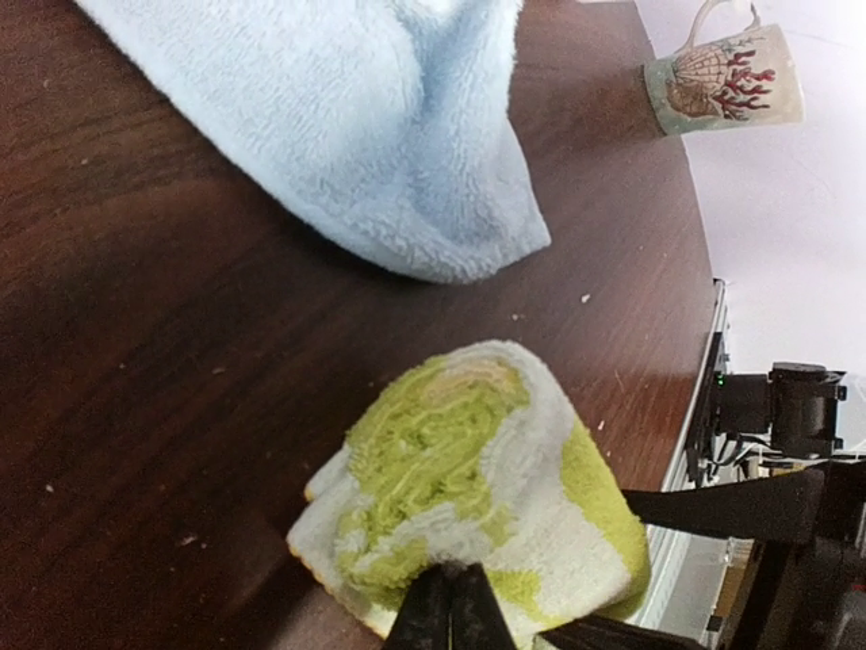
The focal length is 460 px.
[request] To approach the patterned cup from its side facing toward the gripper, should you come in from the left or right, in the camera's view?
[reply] left
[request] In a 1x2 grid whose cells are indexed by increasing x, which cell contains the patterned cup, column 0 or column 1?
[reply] column 1
